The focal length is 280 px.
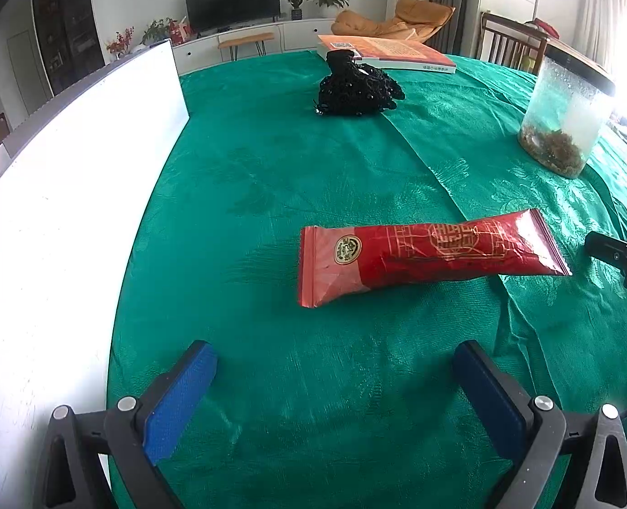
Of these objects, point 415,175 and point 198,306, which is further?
point 415,175

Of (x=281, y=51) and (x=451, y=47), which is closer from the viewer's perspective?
(x=451, y=47)

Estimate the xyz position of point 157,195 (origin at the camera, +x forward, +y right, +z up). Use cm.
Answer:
(18.9, -12.0, 4.6)

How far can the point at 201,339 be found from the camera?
12.1 cm

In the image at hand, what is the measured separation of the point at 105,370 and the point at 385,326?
0.146 metres

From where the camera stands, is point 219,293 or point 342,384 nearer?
point 342,384

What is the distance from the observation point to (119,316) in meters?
0.129

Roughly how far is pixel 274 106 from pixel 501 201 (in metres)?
0.234

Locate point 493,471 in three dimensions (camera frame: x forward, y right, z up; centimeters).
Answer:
(7.3, 7.4, -9.1)

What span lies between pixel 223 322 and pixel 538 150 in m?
0.300

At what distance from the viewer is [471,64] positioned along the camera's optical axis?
429mm

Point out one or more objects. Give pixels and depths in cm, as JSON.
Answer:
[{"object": "red packet", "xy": [420, 259], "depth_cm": 11.2}, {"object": "green tablecloth", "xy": [284, 169], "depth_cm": 19.4}]

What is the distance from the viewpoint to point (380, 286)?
0.392 ft

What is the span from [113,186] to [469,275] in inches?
8.03

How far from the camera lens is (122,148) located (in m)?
0.147

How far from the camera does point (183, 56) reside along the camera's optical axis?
6.434ft

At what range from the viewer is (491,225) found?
112mm

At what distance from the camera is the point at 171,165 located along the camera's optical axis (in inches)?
8.38
